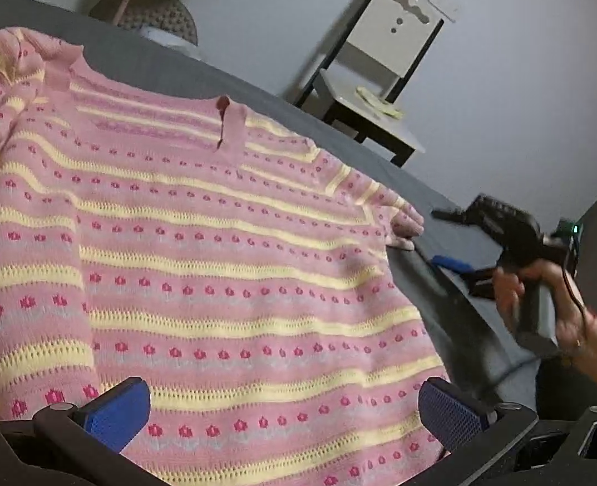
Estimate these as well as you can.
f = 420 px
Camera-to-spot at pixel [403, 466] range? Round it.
10 inches
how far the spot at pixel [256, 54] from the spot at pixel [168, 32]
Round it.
16 inches
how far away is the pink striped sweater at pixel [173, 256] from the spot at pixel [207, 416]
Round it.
5 inches
